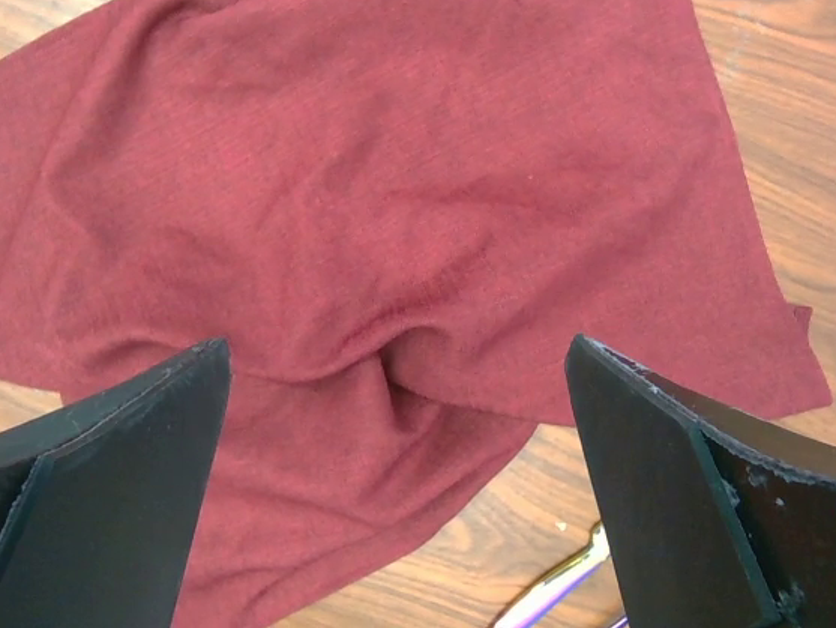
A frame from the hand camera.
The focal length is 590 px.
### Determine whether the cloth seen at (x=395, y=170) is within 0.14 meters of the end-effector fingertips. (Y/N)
N

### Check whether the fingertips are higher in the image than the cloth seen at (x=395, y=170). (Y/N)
N

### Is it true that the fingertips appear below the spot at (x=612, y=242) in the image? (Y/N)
Y

